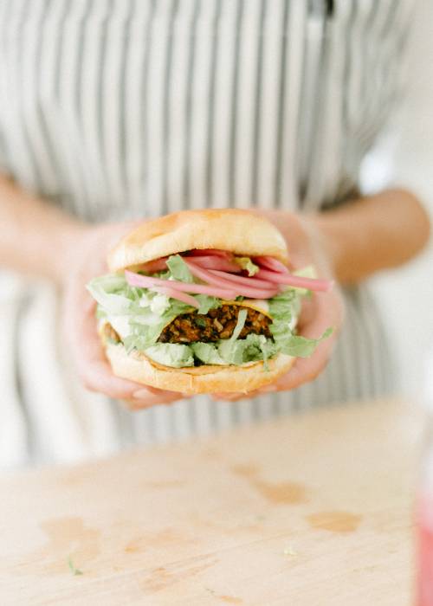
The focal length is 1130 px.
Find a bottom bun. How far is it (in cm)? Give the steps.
Position in the image: (196, 374)
Endpoints: (113, 367), (289, 369)
Apparent span = √((289 - 113)² + (369 - 367)²) = 176 px
True span ≈ 10.4 cm
Distance from the camera = focal length × true span / apparent span = 1130 × 10.4 / 176 = 66.8 cm
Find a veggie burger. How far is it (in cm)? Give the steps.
Position in the image: (203, 304)
Endpoints: (98, 306), (330, 286)
Apparent span = √((330 - 98)² + (306 - 286)²) = 233 px
True span ≈ 14.0 cm
Distance from the camera = focal length × true span / apparent span = 1130 × 14.0 / 233 = 67.9 cm
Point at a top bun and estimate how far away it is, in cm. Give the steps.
Position in the image: (199, 236)
Endpoints: (113, 248), (277, 229)
Apparent span = √((277 - 113)² + (248 - 229)²) = 165 px
True span ≈ 9.9 cm
Distance from the camera = focal length × true span / apparent span = 1130 × 9.9 / 165 = 67.8 cm
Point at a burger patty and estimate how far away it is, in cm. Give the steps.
Position in the image: (214, 325)
Endpoints: (161, 332), (269, 319)
Apparent span = √((269 - 161)² + (332 - 319)²) = 109 px
True span ≈ 6.6 cm
Distance from the camera = focal length × true span / apparent span = 1130 × 6.6 / 109 = 68.4 cm
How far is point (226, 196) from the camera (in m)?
0.858
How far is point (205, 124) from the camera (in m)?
0.833
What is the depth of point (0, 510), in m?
0.714
